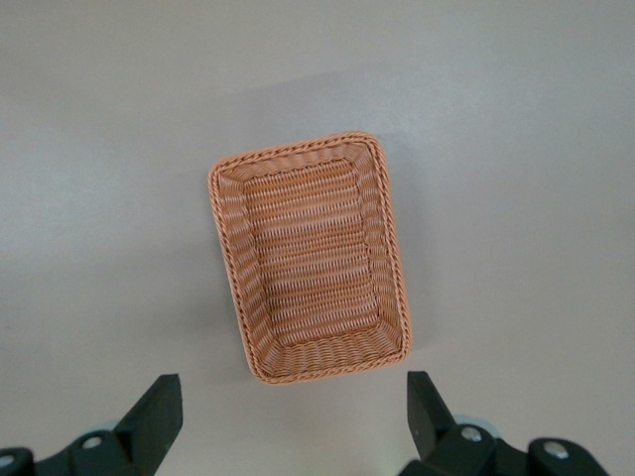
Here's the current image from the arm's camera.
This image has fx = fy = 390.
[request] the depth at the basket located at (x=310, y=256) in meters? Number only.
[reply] 0.600
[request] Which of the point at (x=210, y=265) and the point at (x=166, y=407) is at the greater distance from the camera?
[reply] point at (x=210, y=265)
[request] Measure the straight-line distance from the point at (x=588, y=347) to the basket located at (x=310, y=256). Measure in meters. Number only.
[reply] 0.476
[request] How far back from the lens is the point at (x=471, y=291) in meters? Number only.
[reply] 0.606
